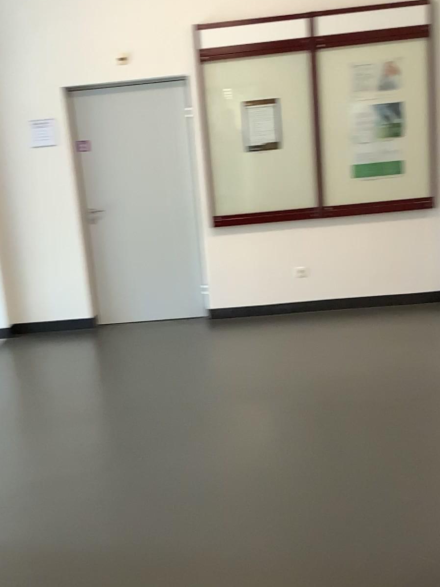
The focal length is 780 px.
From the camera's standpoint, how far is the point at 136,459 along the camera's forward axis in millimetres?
3924

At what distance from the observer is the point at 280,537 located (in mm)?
3087

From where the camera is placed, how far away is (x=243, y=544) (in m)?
3.05

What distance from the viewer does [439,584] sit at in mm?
2700

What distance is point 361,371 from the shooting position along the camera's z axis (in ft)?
16.4

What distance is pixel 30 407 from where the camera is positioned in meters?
4.75

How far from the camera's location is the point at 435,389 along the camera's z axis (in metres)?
4.57

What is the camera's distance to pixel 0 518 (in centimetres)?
339

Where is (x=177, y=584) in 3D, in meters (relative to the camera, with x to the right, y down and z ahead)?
(-0.15, 1.05, 2.81)

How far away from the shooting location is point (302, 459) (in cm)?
378
